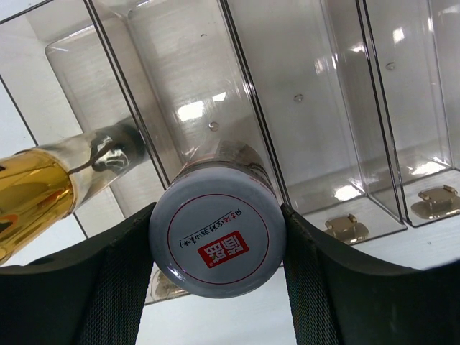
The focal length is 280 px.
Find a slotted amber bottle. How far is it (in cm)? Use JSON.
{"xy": [32, 197], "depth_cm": 12.5}
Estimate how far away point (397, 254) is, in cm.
28.9
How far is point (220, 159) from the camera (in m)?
0.138
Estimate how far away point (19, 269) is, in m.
0.064
